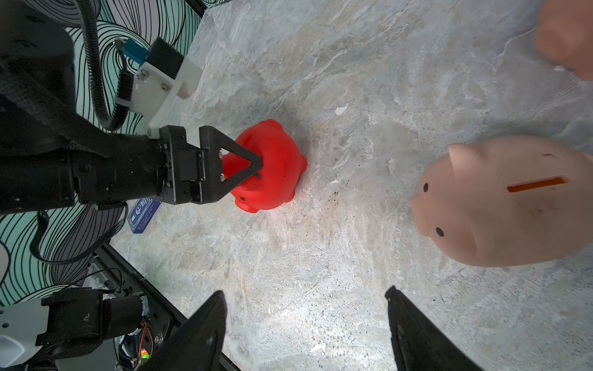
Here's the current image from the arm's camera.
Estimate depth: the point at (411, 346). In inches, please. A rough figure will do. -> 3 inches
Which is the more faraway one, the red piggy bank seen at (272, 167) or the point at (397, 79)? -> The point at (397, 79)
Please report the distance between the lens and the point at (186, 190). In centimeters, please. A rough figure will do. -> 19 centimeters
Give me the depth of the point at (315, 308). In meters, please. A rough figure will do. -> 0.28 meters
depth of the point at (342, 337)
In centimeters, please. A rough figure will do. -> 26 centimeters
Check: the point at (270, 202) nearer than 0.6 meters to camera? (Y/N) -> Y
